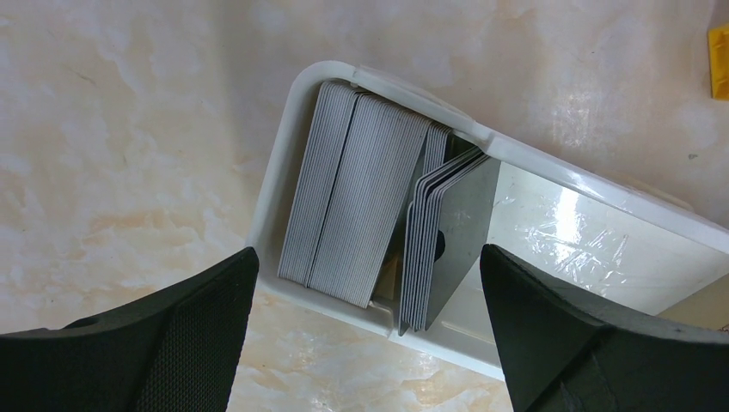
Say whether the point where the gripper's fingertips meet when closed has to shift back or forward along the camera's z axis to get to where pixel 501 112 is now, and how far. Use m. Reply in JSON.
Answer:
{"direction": "forward", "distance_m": 0.032}

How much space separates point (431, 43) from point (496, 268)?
10.8cm

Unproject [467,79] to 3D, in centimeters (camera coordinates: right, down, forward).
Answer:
(4.6, -6.1, 17.7)

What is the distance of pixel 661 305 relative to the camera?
207 mm

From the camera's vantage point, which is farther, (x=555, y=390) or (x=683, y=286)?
(x=683, y=286)

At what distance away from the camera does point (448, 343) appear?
0.161 meters

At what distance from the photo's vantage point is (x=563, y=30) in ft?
0.545

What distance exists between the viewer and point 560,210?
0.634 ft

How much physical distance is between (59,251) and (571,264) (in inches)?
12.19

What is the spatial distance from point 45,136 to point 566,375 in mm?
268

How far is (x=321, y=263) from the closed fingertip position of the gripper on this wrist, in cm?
2.1

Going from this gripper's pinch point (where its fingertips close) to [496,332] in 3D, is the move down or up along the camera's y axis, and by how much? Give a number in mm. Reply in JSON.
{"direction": "down", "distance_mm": 25}

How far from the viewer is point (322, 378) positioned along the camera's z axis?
0.255 meters

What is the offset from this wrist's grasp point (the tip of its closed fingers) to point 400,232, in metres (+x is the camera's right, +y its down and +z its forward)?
(0.012, -0.009, 0.004)

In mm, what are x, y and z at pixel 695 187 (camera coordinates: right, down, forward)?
(165, -9, 187)

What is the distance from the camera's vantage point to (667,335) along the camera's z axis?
0.203 feet

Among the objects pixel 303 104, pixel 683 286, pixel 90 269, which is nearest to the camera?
pixel 303 104

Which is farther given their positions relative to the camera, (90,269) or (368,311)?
(90,269)

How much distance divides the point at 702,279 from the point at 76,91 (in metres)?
0.351

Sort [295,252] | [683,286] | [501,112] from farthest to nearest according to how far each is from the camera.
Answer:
[683,286]
[501,112]
[295,252]

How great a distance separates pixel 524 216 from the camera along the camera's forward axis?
0.645ft

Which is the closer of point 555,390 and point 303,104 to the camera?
point 555,390

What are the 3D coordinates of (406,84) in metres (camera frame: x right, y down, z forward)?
(0.017, -0.059, 0.180)

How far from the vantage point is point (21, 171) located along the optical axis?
21.4 centimetres

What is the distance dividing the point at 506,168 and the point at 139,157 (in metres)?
0.198

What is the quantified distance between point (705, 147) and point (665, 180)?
2.2cm

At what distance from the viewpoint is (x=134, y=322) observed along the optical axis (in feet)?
0.249
